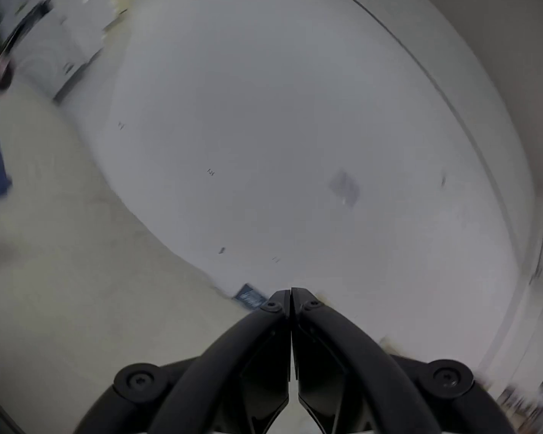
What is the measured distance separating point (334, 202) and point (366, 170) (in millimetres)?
344

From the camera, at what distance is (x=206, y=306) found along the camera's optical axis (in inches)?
33.33

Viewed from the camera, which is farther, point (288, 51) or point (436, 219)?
point (436, 219)

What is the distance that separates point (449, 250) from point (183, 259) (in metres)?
2.159

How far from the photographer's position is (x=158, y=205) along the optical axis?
3.682ft

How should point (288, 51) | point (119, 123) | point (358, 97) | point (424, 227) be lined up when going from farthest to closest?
point (424, 227) → point (358, 97) → point (288, 51) → point (119, 123)

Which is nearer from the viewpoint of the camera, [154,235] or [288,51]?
[154,235]

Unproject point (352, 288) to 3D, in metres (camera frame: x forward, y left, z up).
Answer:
(1.364, -0.543, -0.497)

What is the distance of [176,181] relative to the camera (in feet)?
3.737

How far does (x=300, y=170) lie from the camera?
1.273m

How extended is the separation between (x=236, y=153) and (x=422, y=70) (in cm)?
208.5

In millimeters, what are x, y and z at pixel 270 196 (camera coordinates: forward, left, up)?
(1244, 4, 116)

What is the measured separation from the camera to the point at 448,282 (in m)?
1.541

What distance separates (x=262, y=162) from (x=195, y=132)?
17.15 inches

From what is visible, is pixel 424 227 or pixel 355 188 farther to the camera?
pixel 424 227

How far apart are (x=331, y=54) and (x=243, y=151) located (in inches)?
41.79

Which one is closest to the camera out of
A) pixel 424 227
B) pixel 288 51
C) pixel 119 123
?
pixel 119 123

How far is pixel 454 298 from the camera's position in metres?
1.561

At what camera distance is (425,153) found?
4.812 ft

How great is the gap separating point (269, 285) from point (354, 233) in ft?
2.105

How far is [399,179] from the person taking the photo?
4.640ft

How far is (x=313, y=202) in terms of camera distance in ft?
4.245

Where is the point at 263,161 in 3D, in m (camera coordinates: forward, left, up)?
(1.229, 0.050, 0.322)
